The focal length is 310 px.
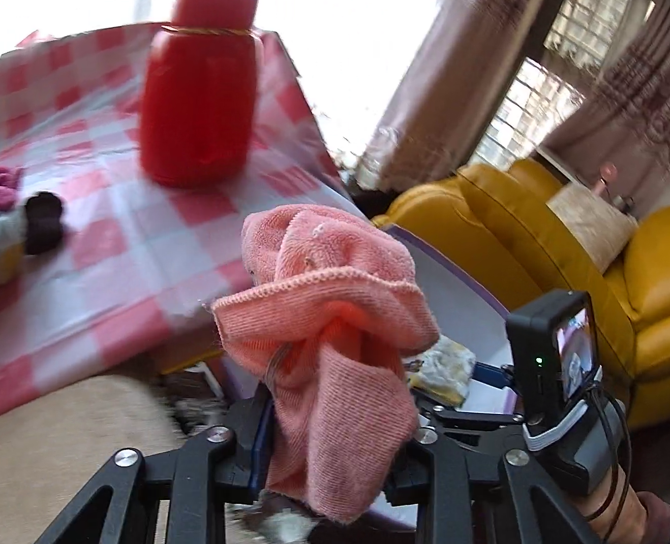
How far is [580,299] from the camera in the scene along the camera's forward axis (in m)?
0.149

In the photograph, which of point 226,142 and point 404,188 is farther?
point 404,188

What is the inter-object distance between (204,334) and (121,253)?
0.331 feet

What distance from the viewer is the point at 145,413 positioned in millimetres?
156

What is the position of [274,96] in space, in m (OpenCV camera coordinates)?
(-0.079, -0.241, 0.375)

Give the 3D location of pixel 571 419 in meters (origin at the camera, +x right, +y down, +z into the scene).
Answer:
(0.126, 0.073, 0.116)

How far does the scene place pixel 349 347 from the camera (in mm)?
76

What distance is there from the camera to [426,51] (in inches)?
36.27

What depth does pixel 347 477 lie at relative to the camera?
6.8 cm

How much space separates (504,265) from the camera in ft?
1.884

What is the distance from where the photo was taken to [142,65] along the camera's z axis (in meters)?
0.412

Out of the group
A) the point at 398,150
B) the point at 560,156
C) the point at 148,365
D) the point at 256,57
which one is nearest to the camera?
the point at 148,365

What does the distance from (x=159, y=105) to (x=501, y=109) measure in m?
2.049

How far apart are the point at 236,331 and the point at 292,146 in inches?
14.02

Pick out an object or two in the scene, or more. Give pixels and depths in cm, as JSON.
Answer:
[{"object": "pink cloth", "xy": [329, 350], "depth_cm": 7.5}]

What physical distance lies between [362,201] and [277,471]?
1.388 metres

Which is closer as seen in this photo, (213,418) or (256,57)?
(213,418)

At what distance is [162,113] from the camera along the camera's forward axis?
233 mm
